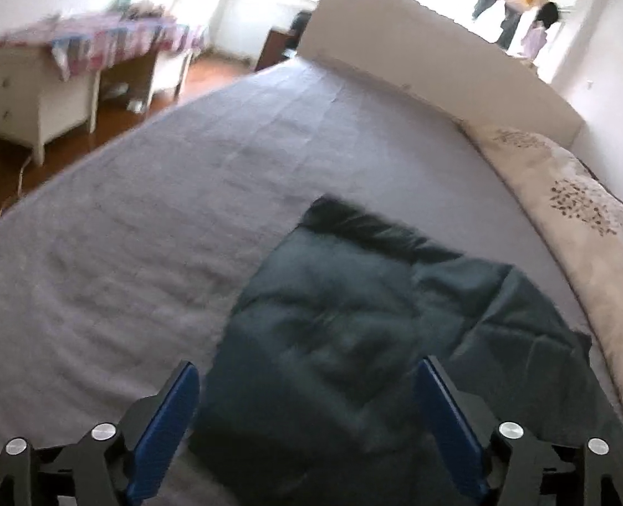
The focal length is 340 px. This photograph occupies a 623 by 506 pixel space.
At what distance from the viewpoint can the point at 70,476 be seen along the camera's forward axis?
0.050 meters

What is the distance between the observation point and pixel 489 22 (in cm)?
237.2

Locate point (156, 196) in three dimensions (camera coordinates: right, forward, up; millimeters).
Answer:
(-184, 369, 70)

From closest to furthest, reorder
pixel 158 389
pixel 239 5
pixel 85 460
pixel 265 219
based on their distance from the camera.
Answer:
1. pixel 85 460
2. pixel 158 389
3. pixel 265 219
4. pixel 239 5

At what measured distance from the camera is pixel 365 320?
8.93 inches

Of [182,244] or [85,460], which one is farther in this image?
[182,244]

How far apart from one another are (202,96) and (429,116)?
1.249m

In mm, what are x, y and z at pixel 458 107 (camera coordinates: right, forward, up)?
(843, 1701, 857)

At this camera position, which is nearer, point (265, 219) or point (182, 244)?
point (182, 244)

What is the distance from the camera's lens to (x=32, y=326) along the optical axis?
19.4 centimetres

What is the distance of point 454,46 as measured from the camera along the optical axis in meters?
1.510

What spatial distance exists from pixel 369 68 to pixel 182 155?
5.219ft

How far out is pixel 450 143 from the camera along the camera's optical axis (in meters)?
1.264

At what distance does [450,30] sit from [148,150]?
179.9 cm

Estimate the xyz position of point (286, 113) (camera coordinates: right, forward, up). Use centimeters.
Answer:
(-5.8, 74.6, 32.7)

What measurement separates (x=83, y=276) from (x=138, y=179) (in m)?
0.174

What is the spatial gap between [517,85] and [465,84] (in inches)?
13.51

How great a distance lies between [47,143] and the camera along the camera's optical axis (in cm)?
111.0

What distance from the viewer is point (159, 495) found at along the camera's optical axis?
15.3cm

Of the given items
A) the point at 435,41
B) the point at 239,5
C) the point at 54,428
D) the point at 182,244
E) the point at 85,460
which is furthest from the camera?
the point at 239,5

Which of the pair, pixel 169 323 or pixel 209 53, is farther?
pixel 209 53

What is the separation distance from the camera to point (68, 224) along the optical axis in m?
0.289

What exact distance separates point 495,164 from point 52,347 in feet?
5.184
